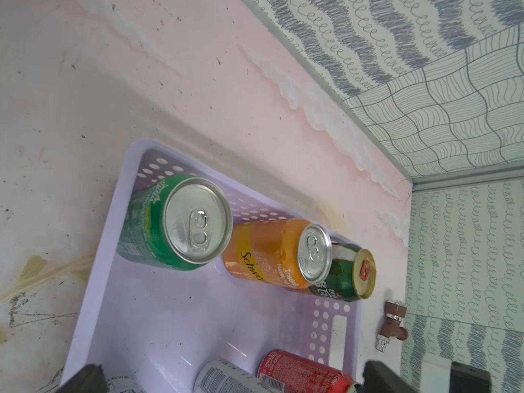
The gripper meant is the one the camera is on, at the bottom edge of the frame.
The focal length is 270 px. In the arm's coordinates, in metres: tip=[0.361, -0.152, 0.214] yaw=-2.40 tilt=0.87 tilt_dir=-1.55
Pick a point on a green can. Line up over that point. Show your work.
Green can: pixel (178, 225)
Where the gripper would land: (101, 310)
Offset right in the picture: about 0.017 m
Offset up in the picture: about 0.062 m
Picture right, in the arm's axes = (cos(yaw), sin(yaw)) = (cos(-2.40), sin(-2.40)) = (-0.737, -0.675)
Picture up, in the arm's axes = (-sin(yaw), cos(yaw)) = (0.675, -0.737)
Move = offset right * picture right + offset up * picture up = 0.017 * (-0.737, -0.675) + 0.062 * (0.675, -0.737) = (0.029, -0.057) m
New position = tip + move = (0.361, -0.152) + (0.029, -0.057) = (0.390, -0.209) m
Distance to move = sqrt(0.029^2 + (-0.057)^2) = 0.064 m
Lined up before the move (within 0.02 m)? 0.064 >= 0.02, so no
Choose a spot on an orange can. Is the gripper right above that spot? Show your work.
Orange can: pixel (269, 253)
Where the gripper would land: (101, 310)
Offset right in the picture: about 0.128 m
Offset up in the picture: about 0.048 m
Picture right, in the arm's axes = (cos(yaw), sin(yaw)) = (cos(-2.40), sin(-2.40)) = (-0.737, -0.675)
Picture up, in the arm's axes = (-sin(yaw), cos(yaw)) = (0.675, -0.737)
Move = offset right * picture right + offset up * picture up = 0.128 * (-0.737, -0.675) + 0.048 * (0.675, -0.737) = (-0.062, -0.122) m
New position = tip + move = (0.361, -0.152) + (-0.062, -0.122) = (0.299, -0.274) m
Distance to move = sqrt((-0.062)^2 + (-0.122)^2) = 0.137 m
Lined up (within 0.02 m)? 0.137 >= 0.02, so no
